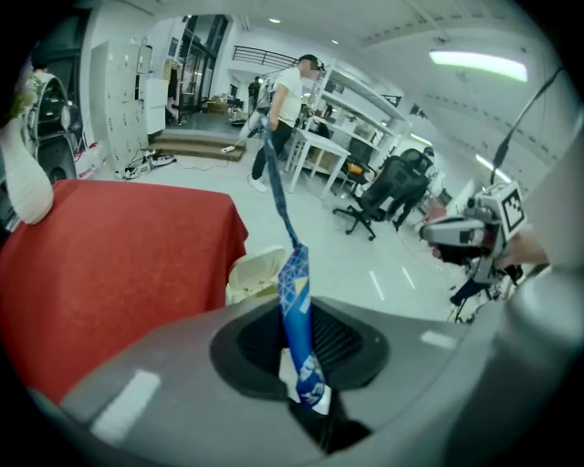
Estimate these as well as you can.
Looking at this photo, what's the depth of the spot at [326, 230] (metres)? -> 1.548 m
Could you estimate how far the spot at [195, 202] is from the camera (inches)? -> 7.3 in
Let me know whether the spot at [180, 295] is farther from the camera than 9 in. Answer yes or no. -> no
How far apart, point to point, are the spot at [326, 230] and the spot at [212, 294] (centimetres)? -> 149.6 cm
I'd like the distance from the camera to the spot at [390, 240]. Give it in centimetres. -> 191.7 cm
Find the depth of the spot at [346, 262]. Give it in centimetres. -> 130.7 cm
